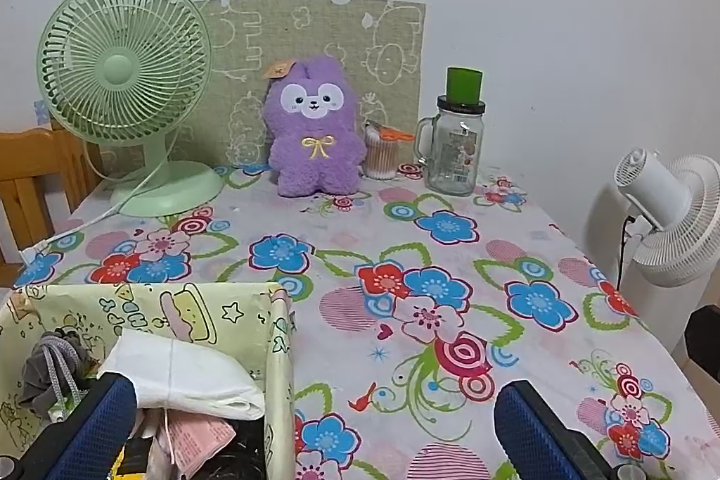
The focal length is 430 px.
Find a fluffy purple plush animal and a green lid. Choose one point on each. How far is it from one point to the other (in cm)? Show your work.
Fluffy purple plush animal: pixel (317, 150), depth ≈ 59.6 cm
Green lid: pixel (462, 90), depth ≈ 56.2 cm
Gap across the image ≈ 22.5 cm
Depth gap = 59.6 - 56.2 = 3.4 cm
Distance = √(gap across the image² + depth gap²) = √(22.5² + 3.4²) = 22.8 cm
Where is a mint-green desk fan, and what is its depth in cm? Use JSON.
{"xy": [126, 45], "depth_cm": 41.8}
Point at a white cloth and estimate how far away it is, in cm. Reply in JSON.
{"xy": [169, 372], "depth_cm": 22.7}
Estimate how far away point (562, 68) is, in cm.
66.8
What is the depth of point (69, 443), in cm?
7.4
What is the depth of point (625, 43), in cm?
63.3
